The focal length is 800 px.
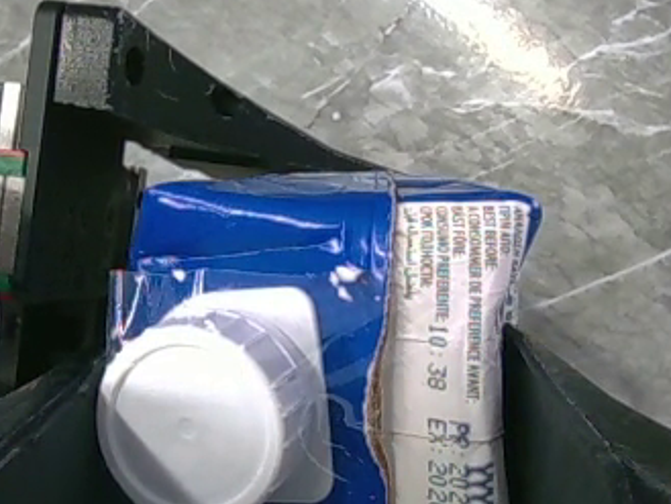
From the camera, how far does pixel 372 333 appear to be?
0.119 meters

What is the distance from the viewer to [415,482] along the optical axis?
12.2 centimetres

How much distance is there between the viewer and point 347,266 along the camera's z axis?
0.120 m

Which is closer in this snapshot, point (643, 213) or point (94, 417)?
point (94, 417)

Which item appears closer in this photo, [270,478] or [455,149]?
[270,478]

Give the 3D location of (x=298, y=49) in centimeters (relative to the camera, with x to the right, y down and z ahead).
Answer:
(-2.1, -11.5, 45.5)

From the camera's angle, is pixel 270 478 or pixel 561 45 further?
pixel 561 45

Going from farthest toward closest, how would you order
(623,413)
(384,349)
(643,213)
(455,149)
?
(455,149)
(643,213)
(384,349)
(623,413)

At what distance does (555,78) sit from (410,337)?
1.052ft

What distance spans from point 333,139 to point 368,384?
0.341 m

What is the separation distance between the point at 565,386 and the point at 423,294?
0.084 ft

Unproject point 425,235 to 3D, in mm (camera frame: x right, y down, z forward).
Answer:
(14, -3, 123)

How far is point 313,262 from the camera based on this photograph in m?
0.121

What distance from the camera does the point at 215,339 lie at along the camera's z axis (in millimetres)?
103

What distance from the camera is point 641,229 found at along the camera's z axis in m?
0.397

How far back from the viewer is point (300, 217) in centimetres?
12.1

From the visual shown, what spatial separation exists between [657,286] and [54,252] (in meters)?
0.319

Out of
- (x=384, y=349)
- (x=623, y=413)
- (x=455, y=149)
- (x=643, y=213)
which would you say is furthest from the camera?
(x=455, y=149)

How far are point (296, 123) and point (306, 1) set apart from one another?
69mm

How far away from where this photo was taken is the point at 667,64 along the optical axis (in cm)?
39.1

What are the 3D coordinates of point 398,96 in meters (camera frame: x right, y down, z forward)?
(0.035, -0.084, 0.436)

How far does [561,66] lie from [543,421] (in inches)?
13.12

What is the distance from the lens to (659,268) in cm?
39.5
